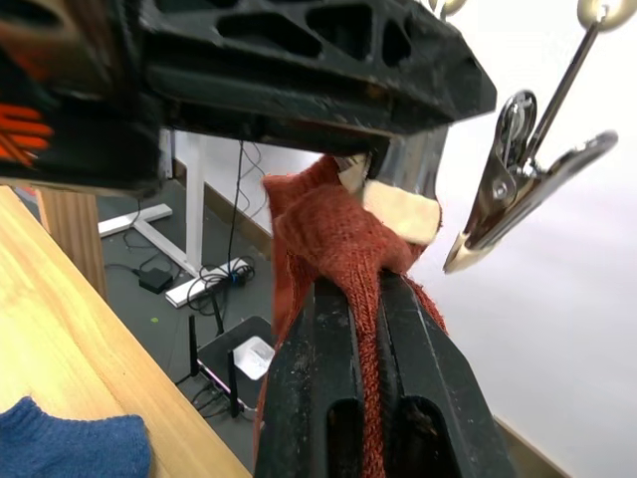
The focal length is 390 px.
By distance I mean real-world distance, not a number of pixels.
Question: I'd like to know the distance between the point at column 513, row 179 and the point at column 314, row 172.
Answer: 6 cm

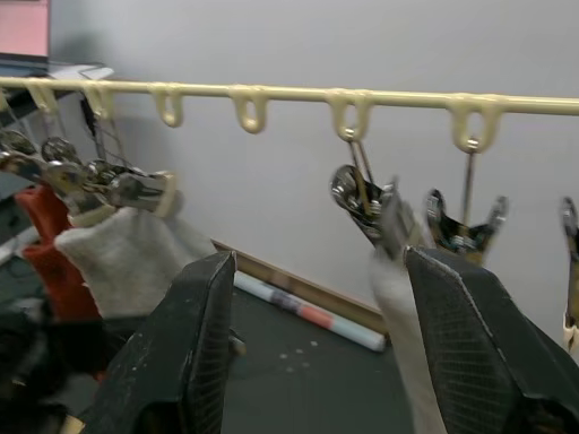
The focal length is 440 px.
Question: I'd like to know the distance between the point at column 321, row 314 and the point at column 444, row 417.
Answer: 110 cm

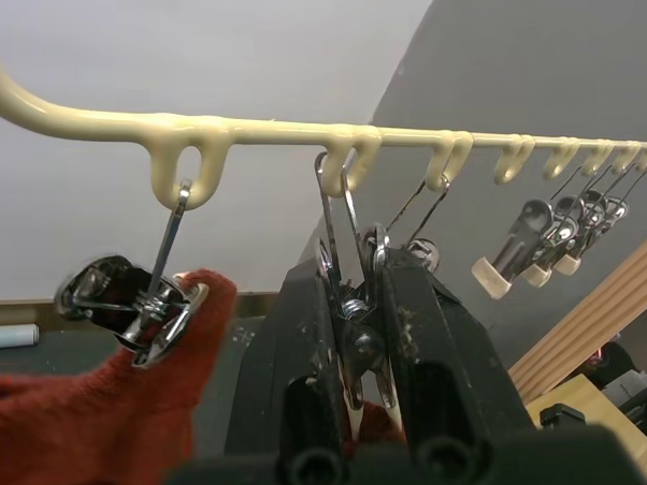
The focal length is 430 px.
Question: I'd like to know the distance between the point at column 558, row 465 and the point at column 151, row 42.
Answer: 74 cm

